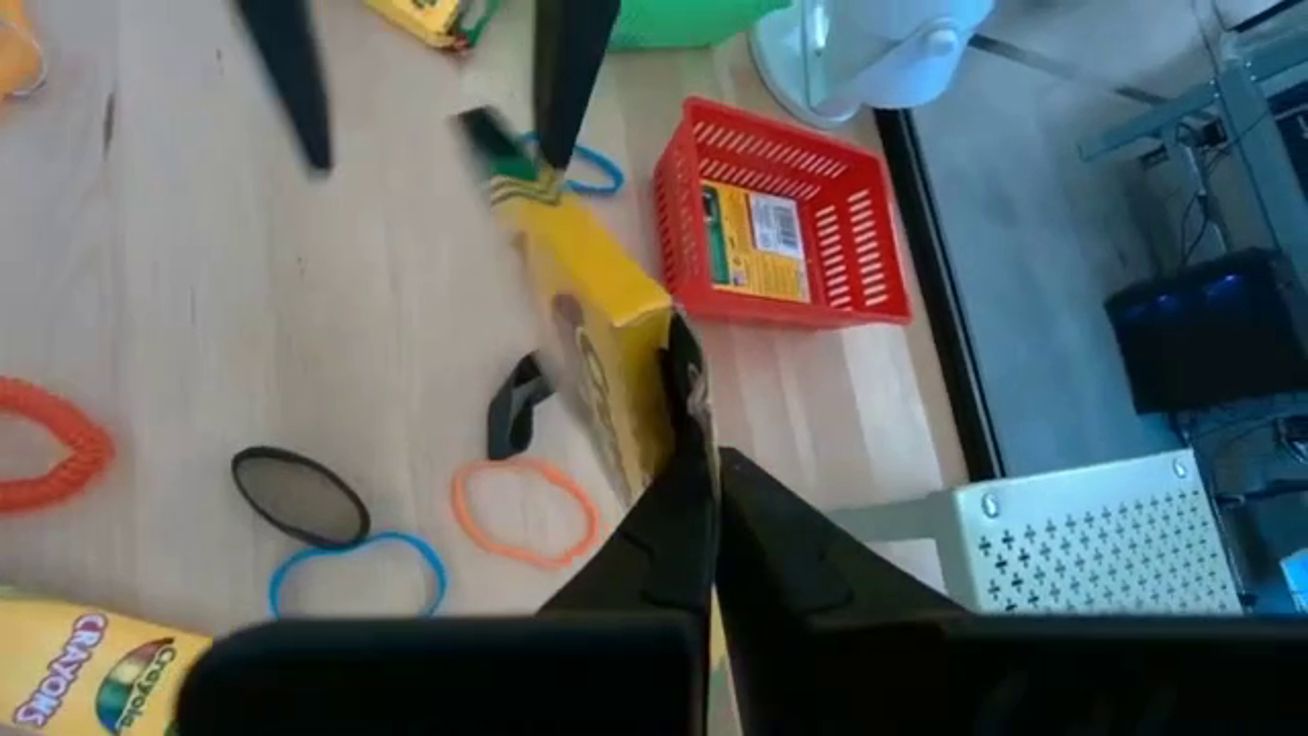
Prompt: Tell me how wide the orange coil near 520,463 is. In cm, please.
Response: 4.4 cm.

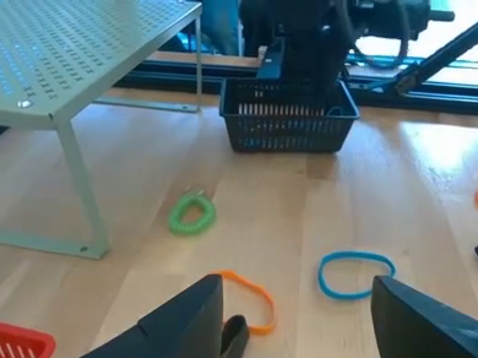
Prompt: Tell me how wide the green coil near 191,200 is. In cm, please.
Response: 4.3 cm.

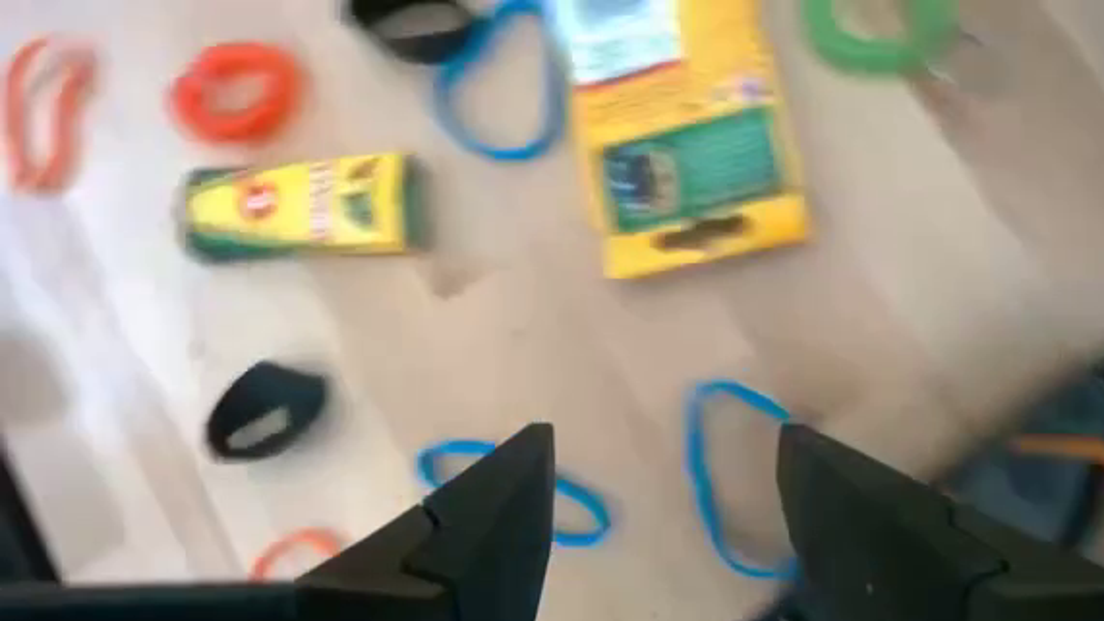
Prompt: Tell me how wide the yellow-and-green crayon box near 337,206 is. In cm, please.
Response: 3.4 cm.

